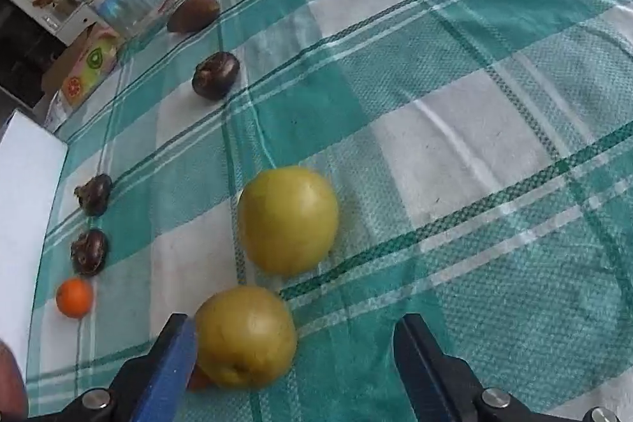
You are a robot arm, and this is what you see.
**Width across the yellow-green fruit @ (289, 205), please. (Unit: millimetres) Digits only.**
47

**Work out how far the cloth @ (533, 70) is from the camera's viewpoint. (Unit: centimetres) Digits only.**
17.5

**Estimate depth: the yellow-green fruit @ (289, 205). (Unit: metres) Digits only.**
0.170

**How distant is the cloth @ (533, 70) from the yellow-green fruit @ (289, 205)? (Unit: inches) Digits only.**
6.0

